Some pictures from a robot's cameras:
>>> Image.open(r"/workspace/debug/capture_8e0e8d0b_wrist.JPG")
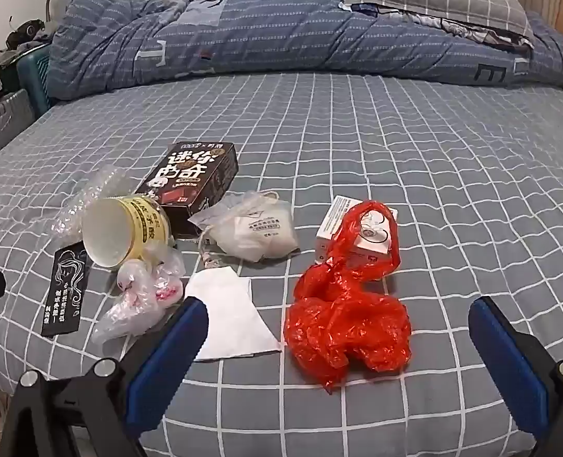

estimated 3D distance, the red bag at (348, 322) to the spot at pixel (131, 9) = 129.5 cm
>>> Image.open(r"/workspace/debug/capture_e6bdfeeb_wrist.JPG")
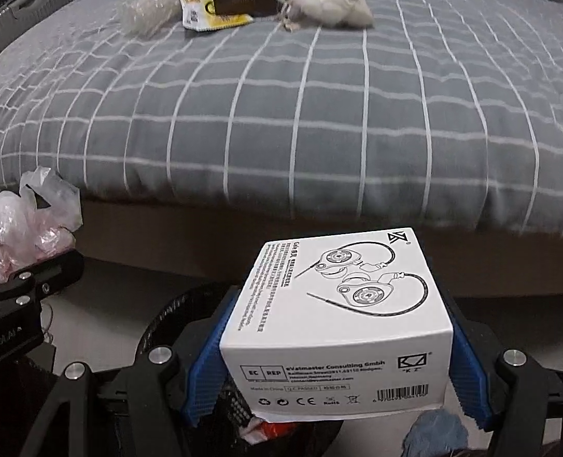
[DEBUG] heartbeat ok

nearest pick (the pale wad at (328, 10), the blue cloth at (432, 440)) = the pale wad
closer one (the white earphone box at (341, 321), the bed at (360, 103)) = the white earphone box
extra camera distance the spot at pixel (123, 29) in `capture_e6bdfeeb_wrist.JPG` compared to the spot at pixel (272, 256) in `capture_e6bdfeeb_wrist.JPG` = 23.0 cm
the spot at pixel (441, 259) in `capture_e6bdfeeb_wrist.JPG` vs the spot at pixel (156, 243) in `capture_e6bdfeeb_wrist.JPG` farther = the spot at pixel (156, 243) in `capture_e6bdfeeb_wrist.JPG`
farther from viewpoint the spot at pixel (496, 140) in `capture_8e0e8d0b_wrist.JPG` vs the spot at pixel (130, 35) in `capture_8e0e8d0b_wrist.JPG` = the spot at pixel (130, 35) in `capture_8e0e8d0b_wrist.JPG`
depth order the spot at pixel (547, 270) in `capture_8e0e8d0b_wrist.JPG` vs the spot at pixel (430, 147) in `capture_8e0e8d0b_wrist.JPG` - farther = the spot at pixel (430, 147) in `capture_8e0e8d0b_wrist.JPG`
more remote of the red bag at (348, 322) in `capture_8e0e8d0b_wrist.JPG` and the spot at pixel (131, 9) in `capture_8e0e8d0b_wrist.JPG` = the spot at pixel (131, 9) in `capture_8e0e8d0b_wrist.JPG`
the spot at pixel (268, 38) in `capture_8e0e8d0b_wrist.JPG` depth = 80.9 cm
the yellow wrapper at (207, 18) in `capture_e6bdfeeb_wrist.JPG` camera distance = 33.9 cm
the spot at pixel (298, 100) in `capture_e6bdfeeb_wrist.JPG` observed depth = 22.2 cm
